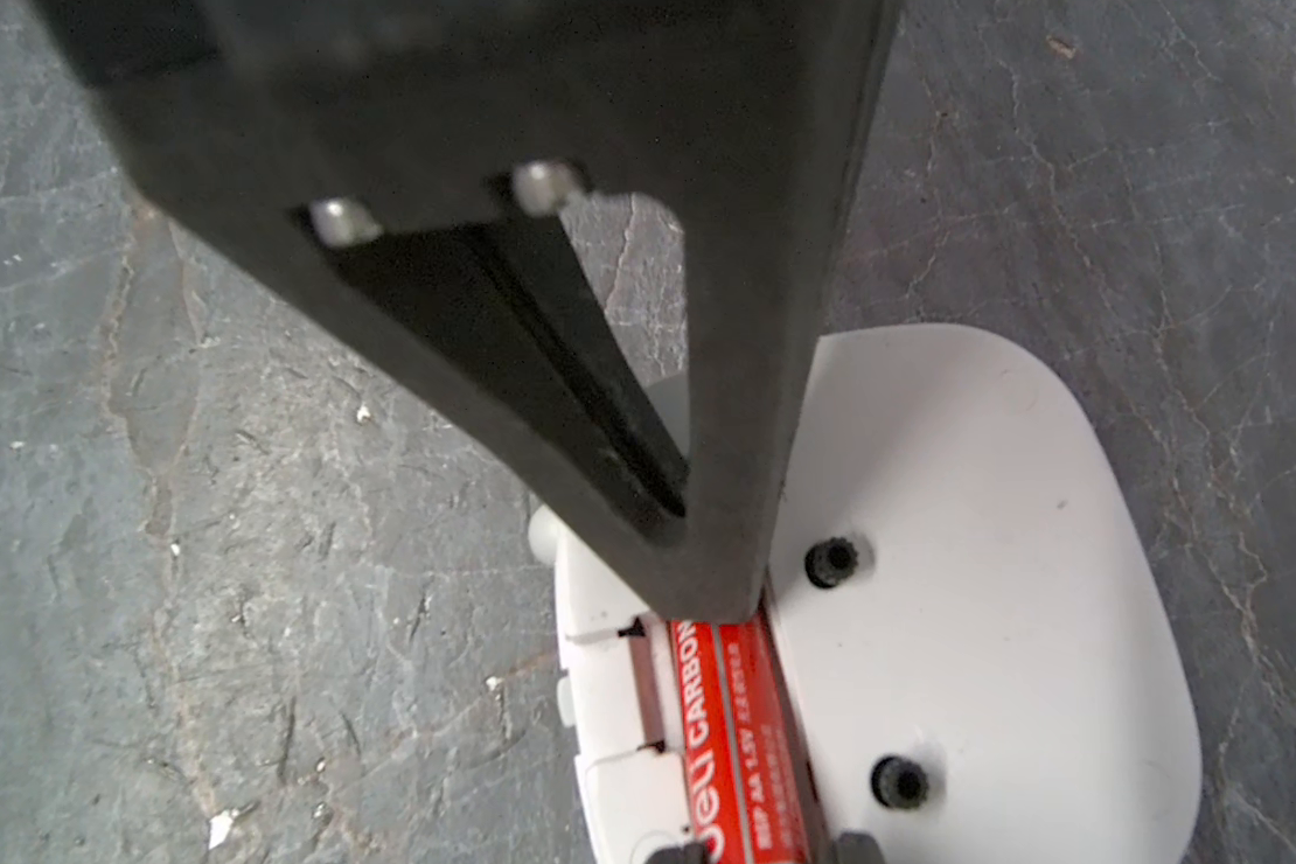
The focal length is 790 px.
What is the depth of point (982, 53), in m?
0.203
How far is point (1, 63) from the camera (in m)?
0.175
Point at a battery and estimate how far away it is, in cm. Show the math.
Location: (743, 791)
Edges: (688, 801), (798, 785)
Size in pixels = sqrt((798 - 688)**2 + (801 - 785)**2) = 111 px
Physical size ~ 1.5 cm
Distance = focal length * physical size / size in pixels = 790 * 1.5 / 111 = 10.7 cm
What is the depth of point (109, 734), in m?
0.136
